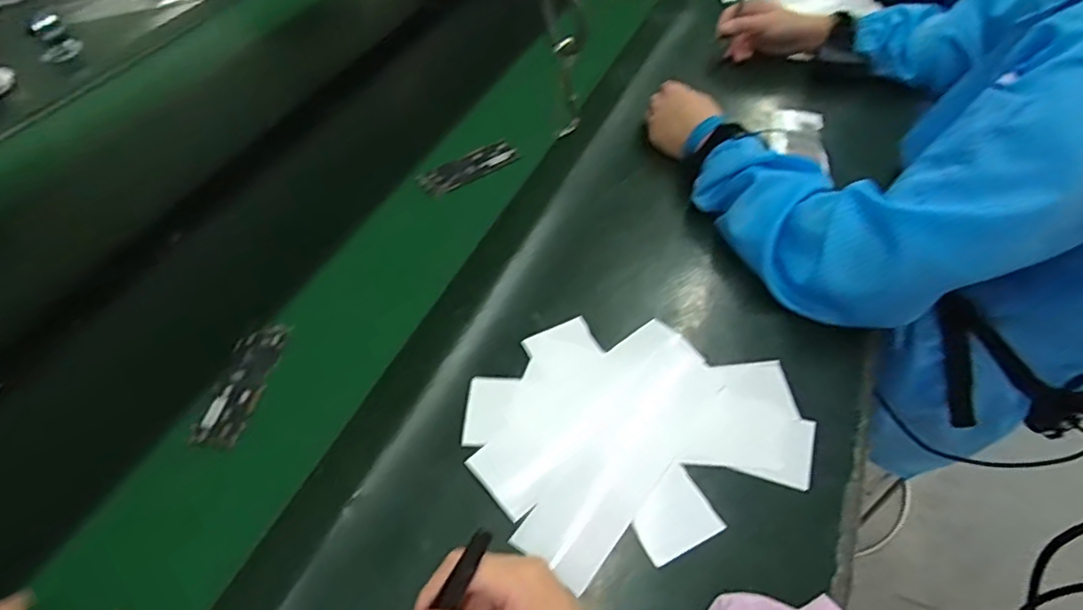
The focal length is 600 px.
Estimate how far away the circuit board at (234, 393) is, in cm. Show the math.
Endpoints: (273, 324), (208, 446)
Real size ≈ 12.1 cm
Size in pixels = √((273 − 208)² + (446 − 324)²) = 138 px
Depth = focal length × real size / size in pixels = 600 × 12.1 / 138 = 52.6 cm
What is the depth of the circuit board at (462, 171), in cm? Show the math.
Endpoints: (422, 188), (516, 148)
Real size ≈ 12.1 cm
Size in pixels = √((516 − 422)² + (188 − 148)²) = 102 px
Depth = focal length × real size / size in pixels = 600 × 12.1 / 102 = 71.2 cm
